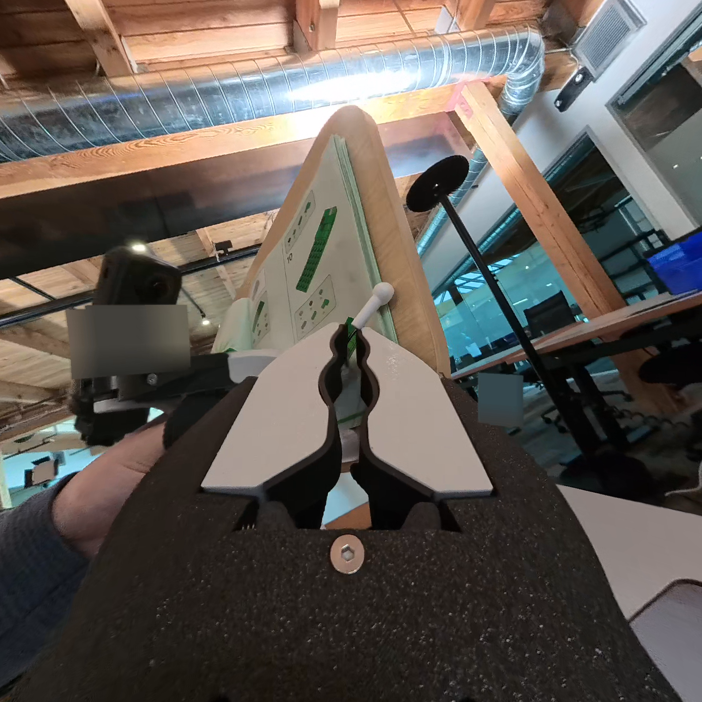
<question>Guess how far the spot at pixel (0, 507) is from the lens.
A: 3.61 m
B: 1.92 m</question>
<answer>A</answer>
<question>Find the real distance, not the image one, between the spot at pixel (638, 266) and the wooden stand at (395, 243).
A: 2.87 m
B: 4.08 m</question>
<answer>B</answer>
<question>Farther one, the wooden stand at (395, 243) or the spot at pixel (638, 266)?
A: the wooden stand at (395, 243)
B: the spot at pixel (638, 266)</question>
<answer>B</answer>
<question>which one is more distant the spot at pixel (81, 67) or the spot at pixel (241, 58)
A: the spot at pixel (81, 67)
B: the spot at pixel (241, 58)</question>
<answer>B</answer>
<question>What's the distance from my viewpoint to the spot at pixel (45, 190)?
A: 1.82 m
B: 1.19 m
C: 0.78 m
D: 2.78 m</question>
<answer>A</answer>
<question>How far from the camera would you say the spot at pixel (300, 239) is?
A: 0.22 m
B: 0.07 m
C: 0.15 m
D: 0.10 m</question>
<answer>A</answer>
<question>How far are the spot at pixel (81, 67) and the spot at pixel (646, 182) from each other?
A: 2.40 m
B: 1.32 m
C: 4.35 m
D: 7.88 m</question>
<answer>C</answer>
